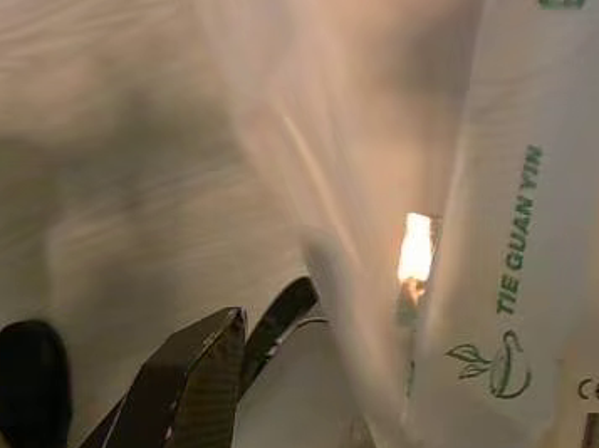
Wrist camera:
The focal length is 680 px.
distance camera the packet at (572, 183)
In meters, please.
0.117 meters, roughly.
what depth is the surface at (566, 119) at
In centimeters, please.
About 11.7 centimeters from the camera.
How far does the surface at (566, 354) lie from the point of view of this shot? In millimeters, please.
116 millimeters from the camera.
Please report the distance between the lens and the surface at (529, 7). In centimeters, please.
11.9 centimeters.
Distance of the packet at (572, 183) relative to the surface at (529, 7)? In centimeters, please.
My estimate is 3.3 centimeters.
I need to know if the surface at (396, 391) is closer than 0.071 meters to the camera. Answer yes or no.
No
